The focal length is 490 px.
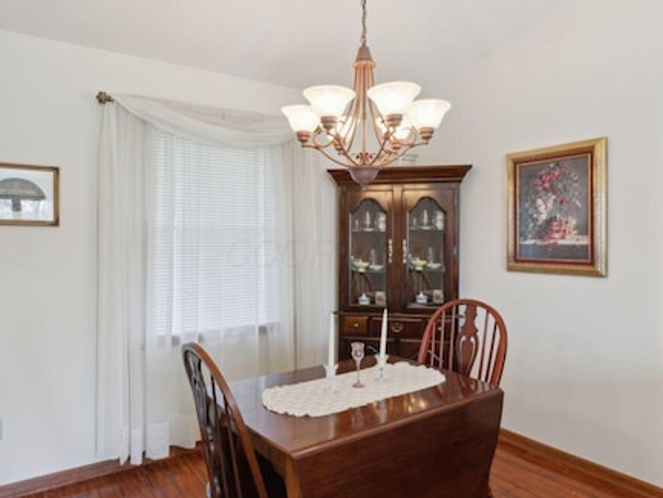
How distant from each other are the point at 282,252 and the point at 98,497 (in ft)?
5.78

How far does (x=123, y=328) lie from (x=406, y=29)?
2422mm

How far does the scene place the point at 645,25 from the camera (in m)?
2.53

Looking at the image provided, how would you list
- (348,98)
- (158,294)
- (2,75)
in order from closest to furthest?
(348,98) < (2,75) < (158,294)

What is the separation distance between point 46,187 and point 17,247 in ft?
1.12

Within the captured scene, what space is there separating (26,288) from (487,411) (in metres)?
2.30

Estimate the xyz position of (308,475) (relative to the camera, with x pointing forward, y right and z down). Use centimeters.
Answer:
(142, -7, 66)

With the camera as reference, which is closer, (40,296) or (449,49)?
(40,296)

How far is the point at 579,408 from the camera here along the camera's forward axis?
112 inches

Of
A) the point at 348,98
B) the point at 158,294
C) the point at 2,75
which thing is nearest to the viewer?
the point at 348,98

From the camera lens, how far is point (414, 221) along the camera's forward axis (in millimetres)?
3513

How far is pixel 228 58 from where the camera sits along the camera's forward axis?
300cm

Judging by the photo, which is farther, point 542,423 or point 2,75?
point 542,423

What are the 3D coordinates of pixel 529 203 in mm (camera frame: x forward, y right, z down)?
(3075, 1228, -286)

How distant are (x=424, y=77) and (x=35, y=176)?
258cm

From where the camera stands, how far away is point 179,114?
9.48 feet

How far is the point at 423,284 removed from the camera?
3534mm

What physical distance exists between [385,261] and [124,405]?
1.92 m

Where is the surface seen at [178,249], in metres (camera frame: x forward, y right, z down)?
(2.98, -0.94, 0.00)

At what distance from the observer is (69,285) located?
8.61 feet

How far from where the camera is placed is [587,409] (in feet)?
9.25

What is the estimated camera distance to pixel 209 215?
10.2 feet
